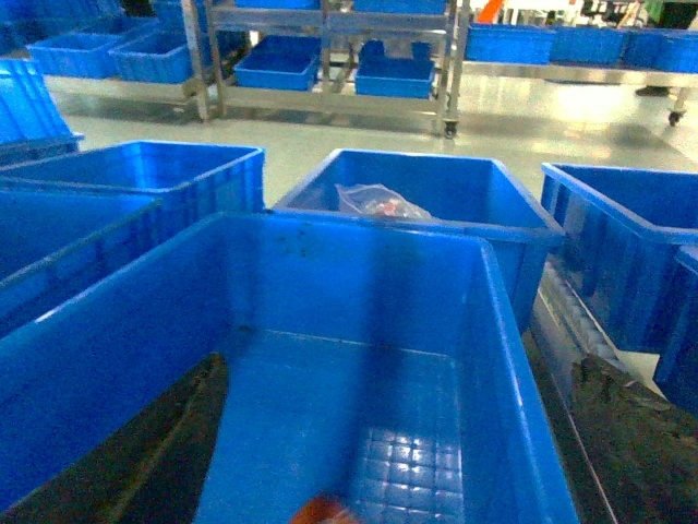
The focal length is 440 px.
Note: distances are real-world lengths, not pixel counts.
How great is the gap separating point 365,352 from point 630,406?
17.96 inches

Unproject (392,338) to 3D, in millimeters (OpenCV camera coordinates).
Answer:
(45, 82, 543)

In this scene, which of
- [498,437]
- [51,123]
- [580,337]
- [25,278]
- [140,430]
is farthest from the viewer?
[51,123]

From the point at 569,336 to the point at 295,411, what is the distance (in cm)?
40.5

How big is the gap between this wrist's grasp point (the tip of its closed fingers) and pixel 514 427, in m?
0.169

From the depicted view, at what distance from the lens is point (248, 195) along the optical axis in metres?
0.882

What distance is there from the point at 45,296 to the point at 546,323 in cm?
58.0

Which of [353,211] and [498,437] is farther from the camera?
[353,211]

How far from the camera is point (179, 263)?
0.433 m

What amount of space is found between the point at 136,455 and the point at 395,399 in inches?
16.57

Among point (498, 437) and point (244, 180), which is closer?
point (498, 437)

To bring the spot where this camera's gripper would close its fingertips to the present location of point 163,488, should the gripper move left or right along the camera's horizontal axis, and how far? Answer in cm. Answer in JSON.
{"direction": "left", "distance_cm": 3.9}

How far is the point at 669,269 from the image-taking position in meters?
0.506

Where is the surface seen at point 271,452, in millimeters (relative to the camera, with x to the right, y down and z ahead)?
(-78, 165, 400)

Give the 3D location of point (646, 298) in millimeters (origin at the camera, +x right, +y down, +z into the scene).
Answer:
(359, 31, 537)

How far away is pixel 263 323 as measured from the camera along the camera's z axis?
0.567 meters

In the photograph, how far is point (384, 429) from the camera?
16.90 inches

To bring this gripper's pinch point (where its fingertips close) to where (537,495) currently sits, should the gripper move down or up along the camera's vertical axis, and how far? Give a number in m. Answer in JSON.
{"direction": "down", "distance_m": 0.074}

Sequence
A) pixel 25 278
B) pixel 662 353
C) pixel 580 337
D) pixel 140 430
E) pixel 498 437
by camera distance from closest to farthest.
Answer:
1. pixel 140 430
2. pixel 498 437
3. pixel 25 278
4. pixel 662 353
5. pixel 580 337

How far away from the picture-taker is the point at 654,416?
85 mm

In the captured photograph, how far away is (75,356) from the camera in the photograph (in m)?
0.308

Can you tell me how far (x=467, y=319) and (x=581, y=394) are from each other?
15.98 inches

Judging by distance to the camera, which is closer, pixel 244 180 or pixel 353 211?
pixel 353 211

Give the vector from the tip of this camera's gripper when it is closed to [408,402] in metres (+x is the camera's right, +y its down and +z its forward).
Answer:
(0.047, 0.114, 0.363)

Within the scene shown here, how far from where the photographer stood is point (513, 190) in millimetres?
707

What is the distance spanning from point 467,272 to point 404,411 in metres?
0.168

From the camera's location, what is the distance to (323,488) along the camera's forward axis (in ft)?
1.207
